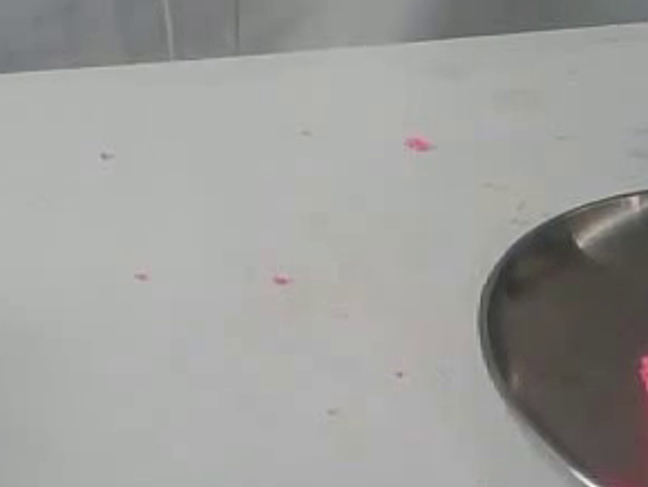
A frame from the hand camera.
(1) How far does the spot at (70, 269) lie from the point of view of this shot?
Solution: Its depth is about 19.5 inches.
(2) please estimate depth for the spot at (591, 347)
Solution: Around 17.3 inches.
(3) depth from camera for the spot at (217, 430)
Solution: Around 15.7 inches.
